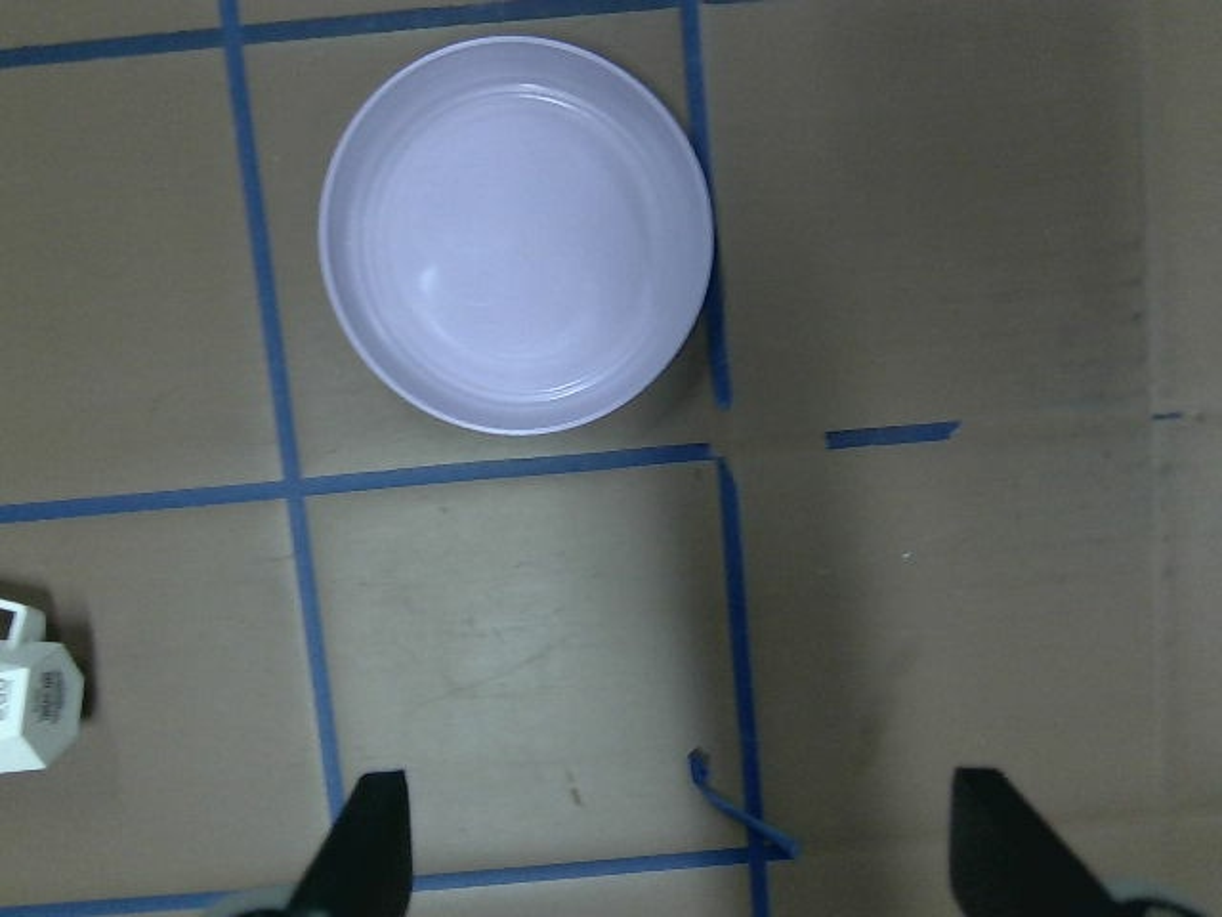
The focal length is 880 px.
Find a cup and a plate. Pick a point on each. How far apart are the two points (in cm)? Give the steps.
Cup: pixel (41, 677), depth ≈ 46.4 cm
Plate: pixel (516, 218), depth ≈ 47.0 cm
Gap across the image ≈ 34.9 cm
Depth gap = 47.0 - 46.4 = 0.6 cm
Distance = sqrt(gap across the image^2 + depth gap^2) = sqrt(34.9^2 + 0.6^2) = 34.9 cm
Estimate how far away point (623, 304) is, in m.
0.475
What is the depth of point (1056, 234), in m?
0.477
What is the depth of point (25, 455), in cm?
48.7
